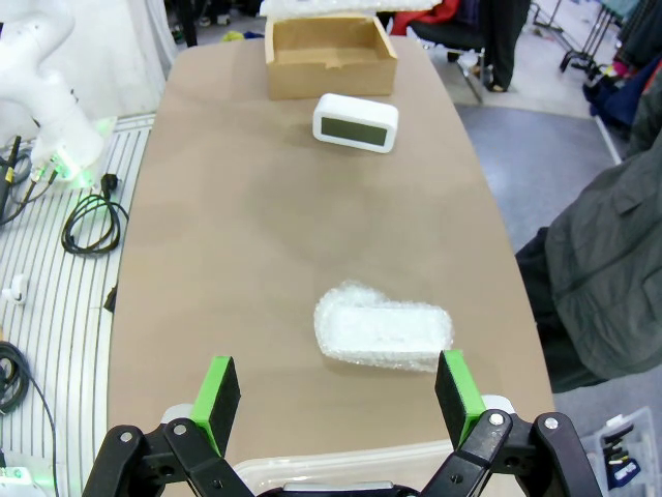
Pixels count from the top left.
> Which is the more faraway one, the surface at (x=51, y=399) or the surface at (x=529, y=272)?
the surface at (x=529, y=272)
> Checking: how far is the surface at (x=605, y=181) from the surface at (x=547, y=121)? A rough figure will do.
~2078 millimetres
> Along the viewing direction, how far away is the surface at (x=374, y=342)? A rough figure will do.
~388 millimetres
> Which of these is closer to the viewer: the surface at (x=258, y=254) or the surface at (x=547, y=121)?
the surface at (x=258, y=254)
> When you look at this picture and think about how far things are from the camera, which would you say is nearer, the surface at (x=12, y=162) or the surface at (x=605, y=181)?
the surface at (x=605, y=181)
